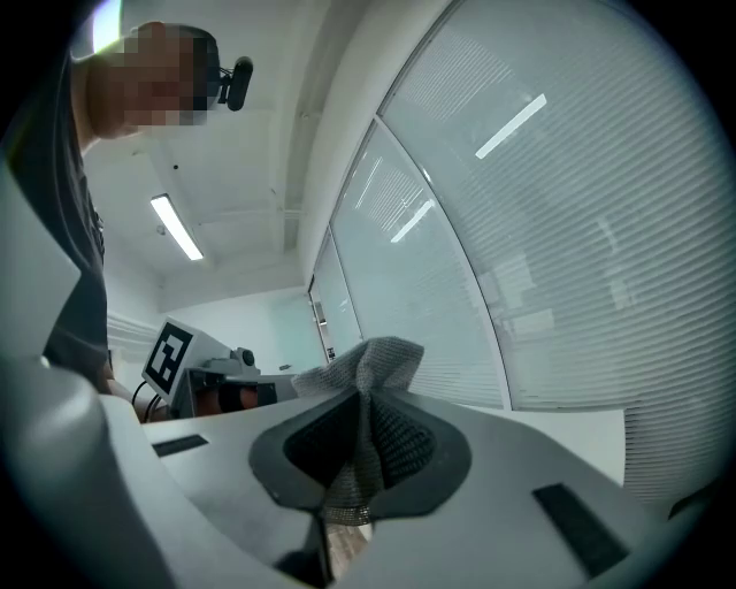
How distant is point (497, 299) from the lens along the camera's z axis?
50.5cm

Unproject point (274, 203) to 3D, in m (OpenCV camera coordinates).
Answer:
(-1.418, -1.429, 2.228)

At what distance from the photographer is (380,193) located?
926 mm

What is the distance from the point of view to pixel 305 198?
231.0cm

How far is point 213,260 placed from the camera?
2716 mm

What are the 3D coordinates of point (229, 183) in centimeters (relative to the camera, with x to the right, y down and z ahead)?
(-183.5, -151.2, 167.2)

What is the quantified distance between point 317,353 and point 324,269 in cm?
167.4

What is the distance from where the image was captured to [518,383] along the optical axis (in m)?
0.456

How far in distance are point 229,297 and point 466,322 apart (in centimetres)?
363.5

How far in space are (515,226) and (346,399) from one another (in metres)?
0.616

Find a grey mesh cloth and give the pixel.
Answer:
(370, 372)

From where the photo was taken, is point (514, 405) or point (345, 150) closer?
point (514, 405)

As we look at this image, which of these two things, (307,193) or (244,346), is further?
(244,346)

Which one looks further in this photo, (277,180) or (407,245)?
(277,180)

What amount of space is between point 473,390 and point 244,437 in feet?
2.726

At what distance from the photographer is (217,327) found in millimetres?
2486

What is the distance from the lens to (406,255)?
0.852 meters

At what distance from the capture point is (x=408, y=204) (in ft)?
2.501
